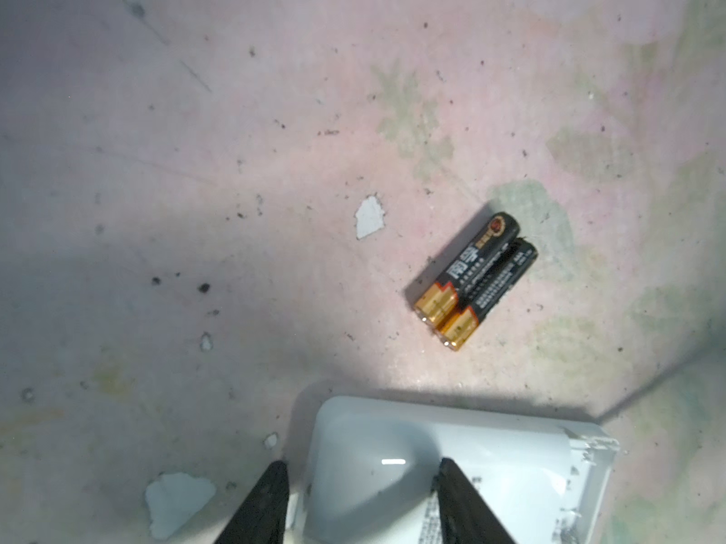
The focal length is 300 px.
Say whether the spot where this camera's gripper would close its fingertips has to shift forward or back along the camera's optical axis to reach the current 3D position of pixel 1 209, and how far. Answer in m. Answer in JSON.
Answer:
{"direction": "back", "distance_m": 0.017}

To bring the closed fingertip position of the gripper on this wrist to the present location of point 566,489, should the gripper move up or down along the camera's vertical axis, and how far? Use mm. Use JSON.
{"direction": "down", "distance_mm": 21}

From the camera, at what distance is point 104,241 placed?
0.259 feet

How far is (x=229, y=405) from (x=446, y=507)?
6.8cm

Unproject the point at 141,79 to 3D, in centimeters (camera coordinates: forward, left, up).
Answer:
(8.0, 5.6, 4.5)

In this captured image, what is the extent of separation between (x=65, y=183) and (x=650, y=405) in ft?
0.79

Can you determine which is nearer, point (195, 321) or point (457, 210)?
point (195, 321)

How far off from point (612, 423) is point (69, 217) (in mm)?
217

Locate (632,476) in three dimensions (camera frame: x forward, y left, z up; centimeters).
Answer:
(14.8, -13.6, -9.6)

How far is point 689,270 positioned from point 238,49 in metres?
0.20

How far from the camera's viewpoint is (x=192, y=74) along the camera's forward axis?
0.08m

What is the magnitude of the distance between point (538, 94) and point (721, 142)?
10.3 centimetres

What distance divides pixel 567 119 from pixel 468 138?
4.3cm

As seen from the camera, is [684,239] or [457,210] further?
[684,239]

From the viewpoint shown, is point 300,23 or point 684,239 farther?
point 684,239

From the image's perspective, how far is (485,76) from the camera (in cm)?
10.8

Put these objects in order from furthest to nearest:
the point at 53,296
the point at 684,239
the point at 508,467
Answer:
the point at 684,239 → the point at 508,467 → the point at 53,296

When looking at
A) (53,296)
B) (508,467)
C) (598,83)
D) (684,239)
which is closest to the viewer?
(53,296)

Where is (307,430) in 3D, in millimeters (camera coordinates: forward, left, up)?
(98, 18, -50)

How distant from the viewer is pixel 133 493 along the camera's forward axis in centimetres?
8.4

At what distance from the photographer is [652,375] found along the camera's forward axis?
14.5 centimetres

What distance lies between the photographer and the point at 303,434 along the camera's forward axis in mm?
97

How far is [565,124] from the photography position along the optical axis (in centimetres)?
11.9

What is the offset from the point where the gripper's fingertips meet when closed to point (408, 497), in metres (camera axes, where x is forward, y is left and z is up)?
(0.002, -0.016, -0.008)

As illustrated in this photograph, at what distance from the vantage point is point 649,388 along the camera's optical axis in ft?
0.48

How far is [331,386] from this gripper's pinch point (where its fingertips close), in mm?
26

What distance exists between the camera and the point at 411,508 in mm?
92
